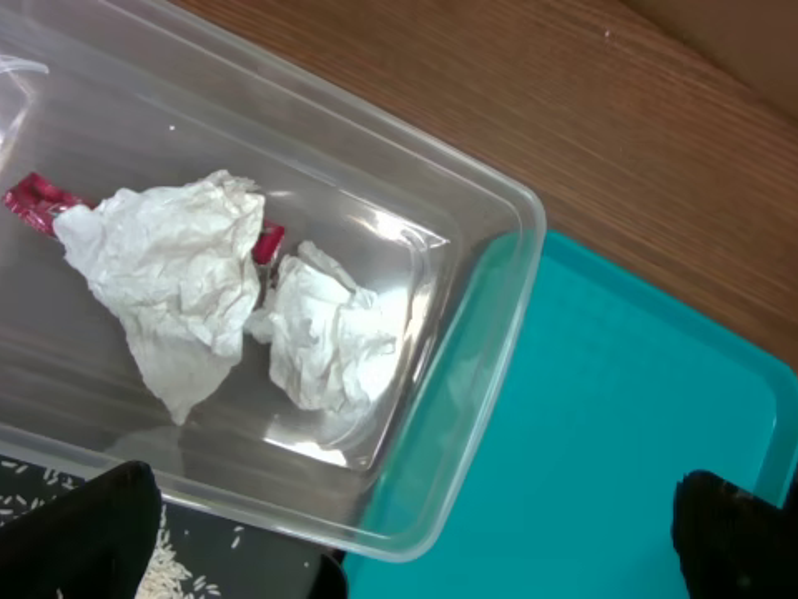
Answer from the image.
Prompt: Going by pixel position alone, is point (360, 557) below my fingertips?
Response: Yes.

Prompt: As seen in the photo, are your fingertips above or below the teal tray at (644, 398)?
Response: The fingertips appear below the teal tray at (644, 398) in the photo.

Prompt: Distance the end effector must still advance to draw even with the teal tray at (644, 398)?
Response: The teal tray at (644, 398) is 10.1 inches ahead.

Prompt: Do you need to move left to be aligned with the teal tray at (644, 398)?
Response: no

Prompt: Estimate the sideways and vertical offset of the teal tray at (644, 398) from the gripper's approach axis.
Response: It's 6.6 inches right and 6.7 inches down in the gripper's frame.

